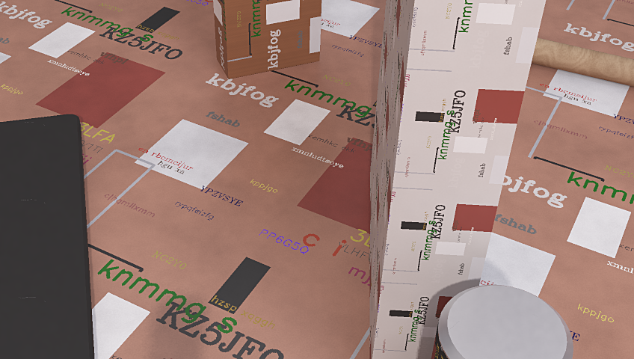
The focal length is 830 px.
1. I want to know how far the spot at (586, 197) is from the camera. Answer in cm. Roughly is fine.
66 cm
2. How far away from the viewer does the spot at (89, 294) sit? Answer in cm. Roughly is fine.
56 cm
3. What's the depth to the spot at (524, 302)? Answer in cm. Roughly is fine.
42 cm
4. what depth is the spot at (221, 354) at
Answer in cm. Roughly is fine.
54 cm
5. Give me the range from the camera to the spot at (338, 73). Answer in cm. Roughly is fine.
79 cm
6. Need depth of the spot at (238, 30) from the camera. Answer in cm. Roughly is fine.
74 cm
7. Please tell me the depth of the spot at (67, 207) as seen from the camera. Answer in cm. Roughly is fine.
62 cm
